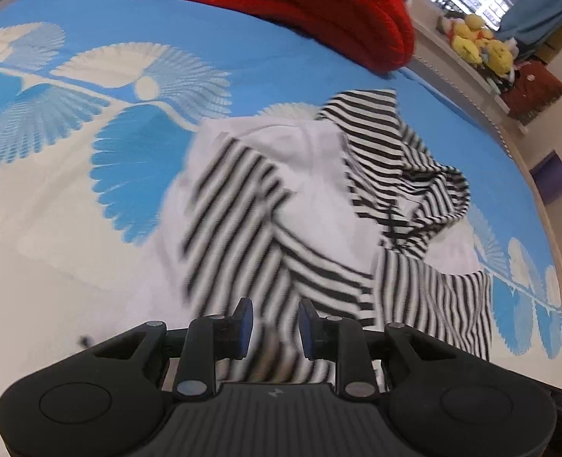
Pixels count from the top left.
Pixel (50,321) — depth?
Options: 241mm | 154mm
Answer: 154mm
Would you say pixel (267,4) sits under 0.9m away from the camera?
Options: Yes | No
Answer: Yes
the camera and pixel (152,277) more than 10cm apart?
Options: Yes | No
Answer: Yes
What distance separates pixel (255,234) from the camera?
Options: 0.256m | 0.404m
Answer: 0.256m
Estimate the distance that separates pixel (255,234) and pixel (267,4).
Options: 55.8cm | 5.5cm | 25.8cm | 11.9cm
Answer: 55.8cm
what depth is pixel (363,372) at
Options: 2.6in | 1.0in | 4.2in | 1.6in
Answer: 2.6in
